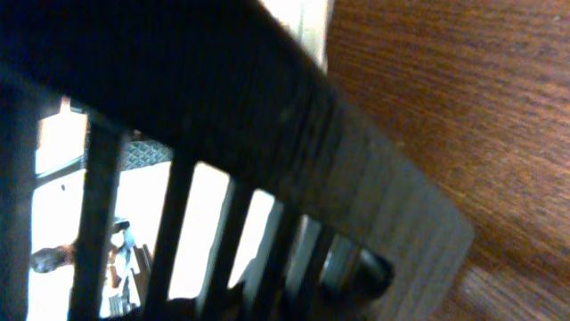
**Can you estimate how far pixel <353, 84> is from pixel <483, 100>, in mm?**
It comes to 38 mm.

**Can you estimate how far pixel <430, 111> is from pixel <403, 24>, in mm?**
It comes to 25 mm.

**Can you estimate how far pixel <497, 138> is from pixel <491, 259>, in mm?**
It comes to 28 mm.

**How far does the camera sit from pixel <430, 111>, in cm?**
That's 7 cm.

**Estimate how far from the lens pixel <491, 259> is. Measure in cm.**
7 cm, roughly.

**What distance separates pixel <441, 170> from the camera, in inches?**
Roughly 3 in from the viewpoint.

